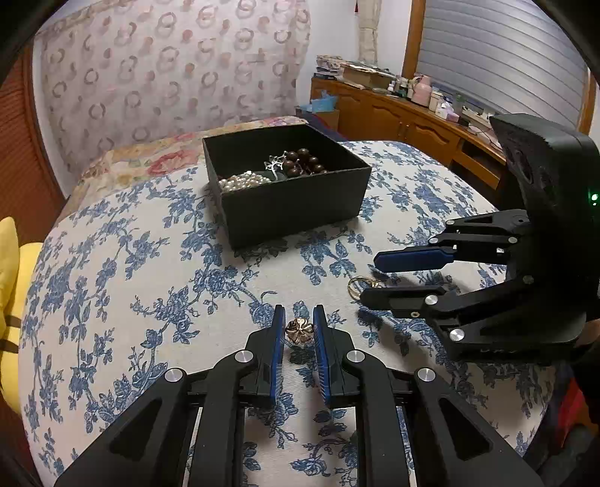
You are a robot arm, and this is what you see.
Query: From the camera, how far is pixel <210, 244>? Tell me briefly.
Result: Pixel <210, 244> lies at roughly 7.4 in from the camera.
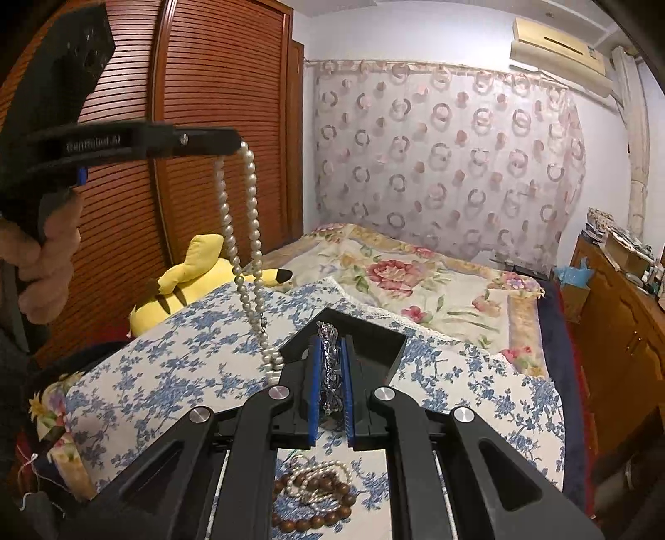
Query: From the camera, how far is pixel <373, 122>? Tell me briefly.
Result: Pixel <373, 122> lies at roughly 70.0 in from the camera.
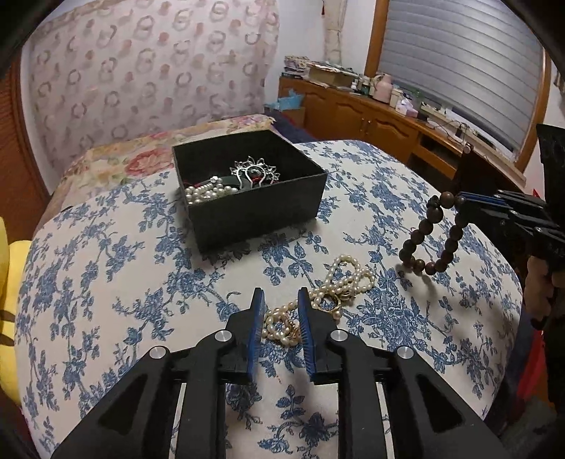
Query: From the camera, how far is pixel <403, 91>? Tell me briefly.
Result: Pixel <403, 91> lies at roughly 49.4 in from the camera.
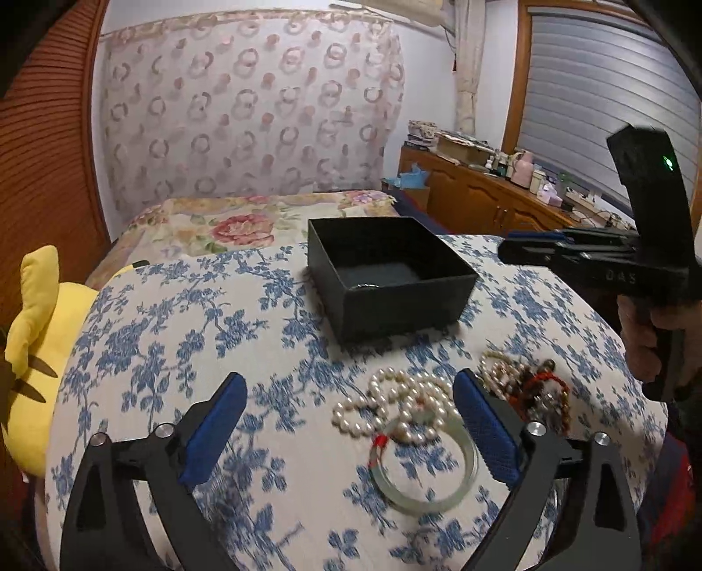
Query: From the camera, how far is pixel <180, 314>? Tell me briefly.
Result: Pixel <180, 314> lies at roughly 8.8 in from the camera.
